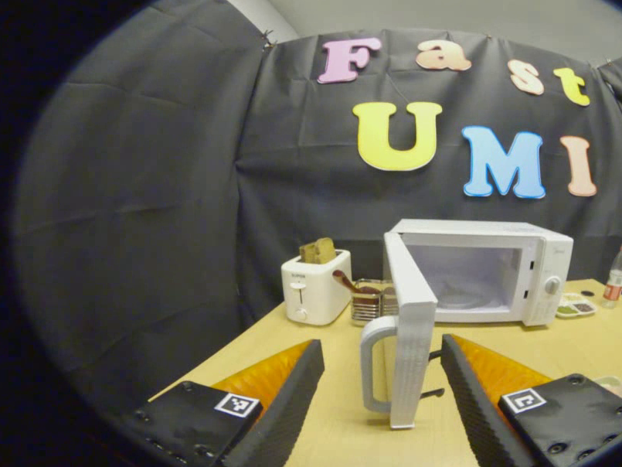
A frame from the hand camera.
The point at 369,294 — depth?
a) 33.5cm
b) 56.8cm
b
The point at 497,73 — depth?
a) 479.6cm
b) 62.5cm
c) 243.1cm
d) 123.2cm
b
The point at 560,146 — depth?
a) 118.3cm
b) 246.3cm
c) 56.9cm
c
